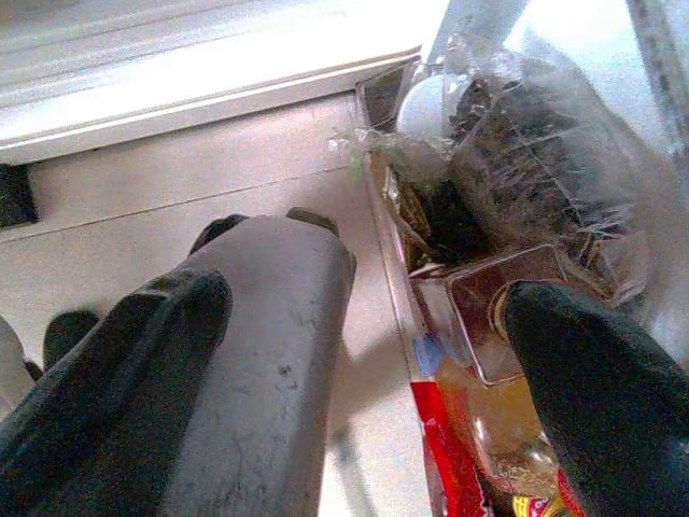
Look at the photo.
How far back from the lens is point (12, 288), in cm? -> 56.0 centimeters
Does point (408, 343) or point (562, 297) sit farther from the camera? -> Point (408, 343)
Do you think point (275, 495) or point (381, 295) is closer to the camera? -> Point (275, 495)
